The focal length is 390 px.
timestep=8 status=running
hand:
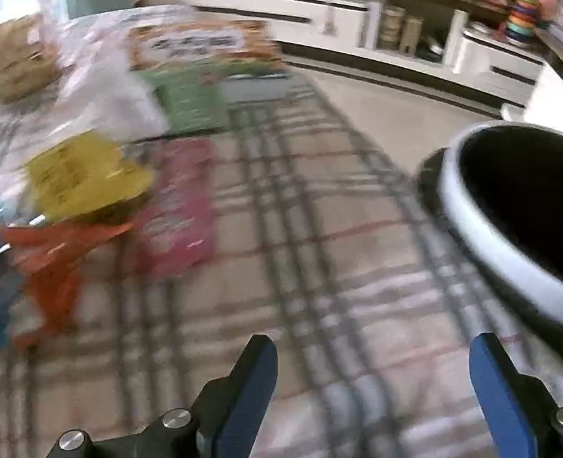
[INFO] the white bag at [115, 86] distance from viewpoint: 20.1cm
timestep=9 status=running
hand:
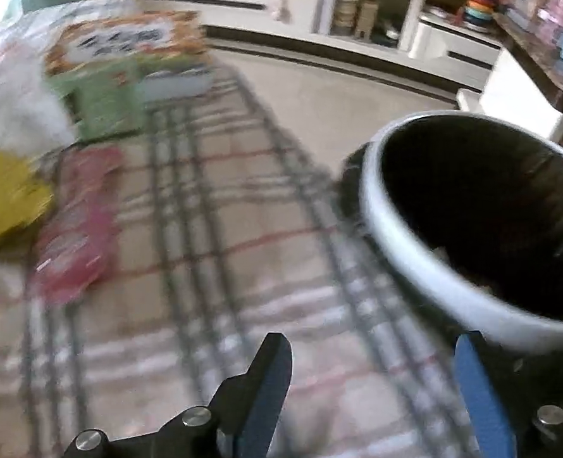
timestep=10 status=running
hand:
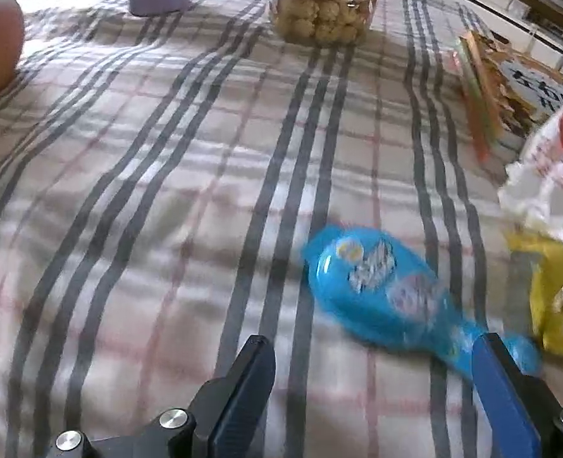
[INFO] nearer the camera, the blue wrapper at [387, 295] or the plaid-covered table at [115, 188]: The blue wrapper
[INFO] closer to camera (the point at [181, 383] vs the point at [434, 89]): The point at [181, 383]
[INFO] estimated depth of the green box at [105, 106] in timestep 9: 25.0cm
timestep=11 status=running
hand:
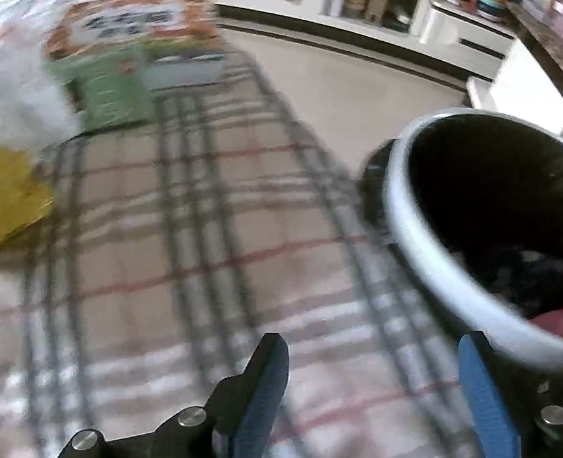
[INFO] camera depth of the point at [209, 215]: 19.6cm
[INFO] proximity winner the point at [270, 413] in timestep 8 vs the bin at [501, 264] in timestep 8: The point at [270, 413] in timestep 8
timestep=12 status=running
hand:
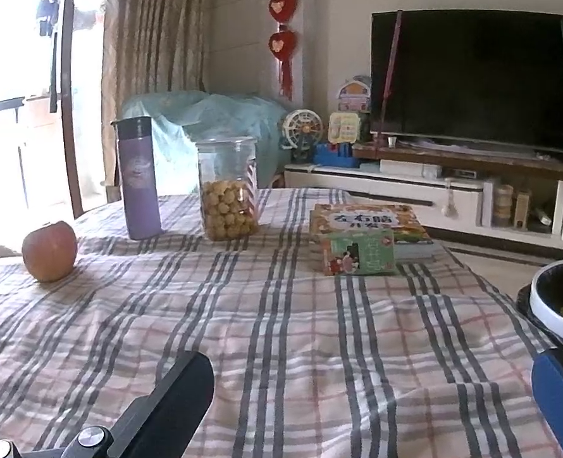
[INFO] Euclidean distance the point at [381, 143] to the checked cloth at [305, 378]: 193.6cm
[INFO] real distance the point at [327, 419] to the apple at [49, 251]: 47.0cm
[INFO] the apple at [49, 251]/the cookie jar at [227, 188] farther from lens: The cookie jar
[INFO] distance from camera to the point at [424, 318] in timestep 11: 16.3cm
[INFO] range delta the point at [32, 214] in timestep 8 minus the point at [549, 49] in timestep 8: -75.4cm
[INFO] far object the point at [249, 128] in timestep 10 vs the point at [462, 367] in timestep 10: The point at [249, 128] in timestep 10
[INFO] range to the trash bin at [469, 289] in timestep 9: 16.0cm
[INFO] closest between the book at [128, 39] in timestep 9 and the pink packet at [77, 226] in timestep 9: The pink packet
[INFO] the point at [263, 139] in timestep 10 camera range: 22.8cm
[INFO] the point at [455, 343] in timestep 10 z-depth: 14.3cm
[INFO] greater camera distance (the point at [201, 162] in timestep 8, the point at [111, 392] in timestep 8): The point at [201, 162] in timestep 8
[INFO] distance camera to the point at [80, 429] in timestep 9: 13.3cm
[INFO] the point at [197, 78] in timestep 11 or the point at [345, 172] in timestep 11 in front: The point at [345, 172] in timestep 11
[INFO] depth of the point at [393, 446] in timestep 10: 12.6cm
